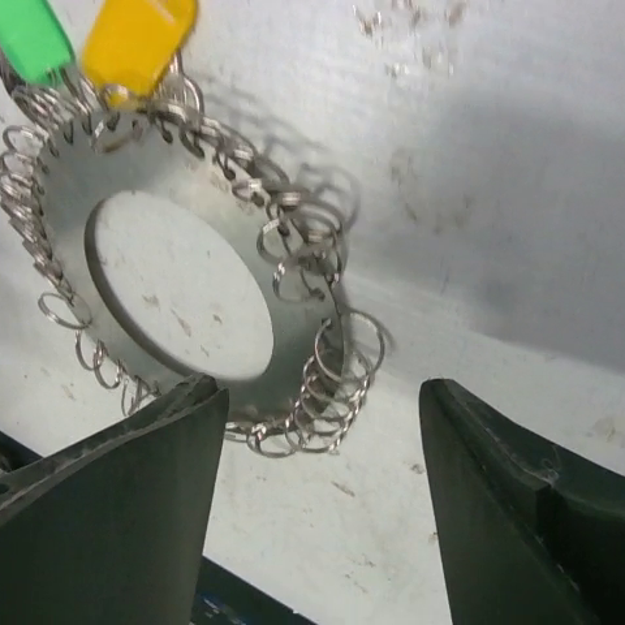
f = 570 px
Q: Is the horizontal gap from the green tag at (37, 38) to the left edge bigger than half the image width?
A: no
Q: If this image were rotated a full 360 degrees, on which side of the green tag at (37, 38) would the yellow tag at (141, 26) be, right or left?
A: right
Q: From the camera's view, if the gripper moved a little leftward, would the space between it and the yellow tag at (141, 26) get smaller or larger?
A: smaller
